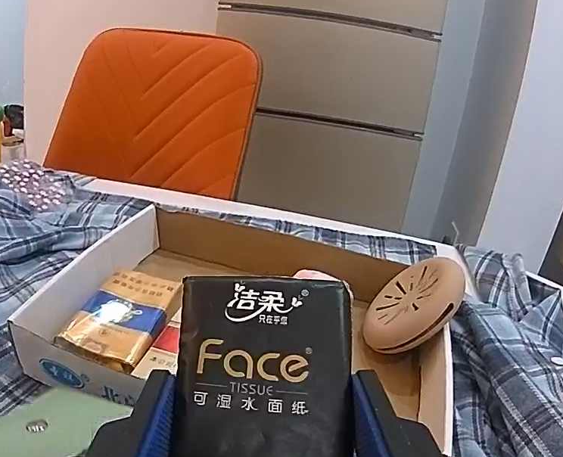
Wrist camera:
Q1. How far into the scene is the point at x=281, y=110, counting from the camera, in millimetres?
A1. About 1084 millimetres

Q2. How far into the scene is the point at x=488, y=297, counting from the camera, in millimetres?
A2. About 394 millimetres

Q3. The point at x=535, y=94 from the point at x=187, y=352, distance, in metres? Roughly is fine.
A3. About 1.23 metres

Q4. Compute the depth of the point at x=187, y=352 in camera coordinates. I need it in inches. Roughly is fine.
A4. About 5 inches

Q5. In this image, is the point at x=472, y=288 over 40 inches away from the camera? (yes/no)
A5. No

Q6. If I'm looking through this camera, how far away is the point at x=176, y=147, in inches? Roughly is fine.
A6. About 22 inches

